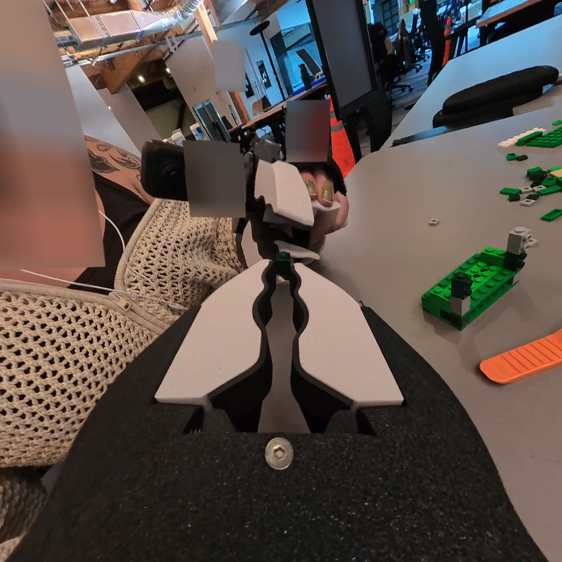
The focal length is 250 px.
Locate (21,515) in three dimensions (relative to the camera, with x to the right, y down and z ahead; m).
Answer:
(-0.242, 0.220, 0.228)

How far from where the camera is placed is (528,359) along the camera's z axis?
0.145 meters

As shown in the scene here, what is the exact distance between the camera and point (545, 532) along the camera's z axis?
102mm

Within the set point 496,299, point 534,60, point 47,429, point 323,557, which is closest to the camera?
point 323,557

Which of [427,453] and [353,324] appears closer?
[427,453]

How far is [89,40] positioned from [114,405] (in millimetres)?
5480

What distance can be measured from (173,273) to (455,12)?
4.809m

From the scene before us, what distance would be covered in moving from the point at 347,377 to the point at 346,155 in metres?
2.678

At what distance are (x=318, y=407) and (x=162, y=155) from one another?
0.212m

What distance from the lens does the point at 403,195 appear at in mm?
358

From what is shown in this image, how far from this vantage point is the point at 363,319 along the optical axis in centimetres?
8.8

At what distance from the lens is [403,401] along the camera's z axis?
63 mm

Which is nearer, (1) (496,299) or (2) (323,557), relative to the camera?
(2) (323,557)

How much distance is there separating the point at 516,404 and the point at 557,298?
0.089m

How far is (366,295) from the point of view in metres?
0.242

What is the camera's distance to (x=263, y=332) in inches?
3.34

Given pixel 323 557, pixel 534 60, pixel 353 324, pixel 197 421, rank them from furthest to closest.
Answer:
1. pixel 534 60
2. pixel 353 324
3. pixel 197 421
4. pixel 323 557

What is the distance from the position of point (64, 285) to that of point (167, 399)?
10.51 inches

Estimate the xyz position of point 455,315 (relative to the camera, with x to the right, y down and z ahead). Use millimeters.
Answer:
(125, 25, 174)

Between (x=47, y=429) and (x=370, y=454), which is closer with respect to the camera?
(x=370, y=454)

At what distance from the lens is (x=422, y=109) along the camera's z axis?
74.9 cm

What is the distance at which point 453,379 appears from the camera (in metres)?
0.158

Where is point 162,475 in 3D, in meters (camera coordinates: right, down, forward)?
(-0.022, 0.036, 0.046)
